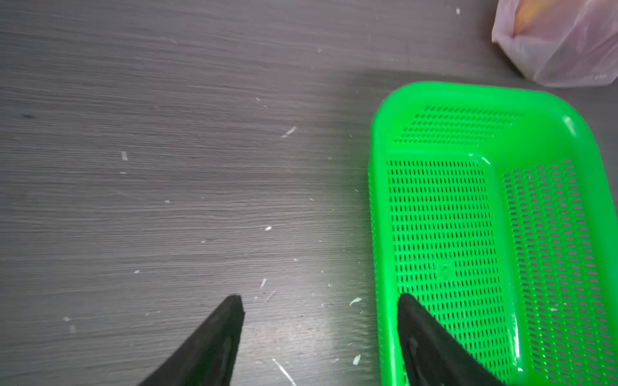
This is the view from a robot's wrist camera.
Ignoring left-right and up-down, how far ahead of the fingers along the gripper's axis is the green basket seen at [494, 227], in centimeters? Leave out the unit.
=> 19.1
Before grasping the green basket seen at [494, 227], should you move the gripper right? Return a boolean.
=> true
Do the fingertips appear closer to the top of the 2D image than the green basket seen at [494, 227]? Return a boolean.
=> false
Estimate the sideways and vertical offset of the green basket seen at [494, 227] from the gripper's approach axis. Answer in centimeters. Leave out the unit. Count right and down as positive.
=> (26.2, 10.6)
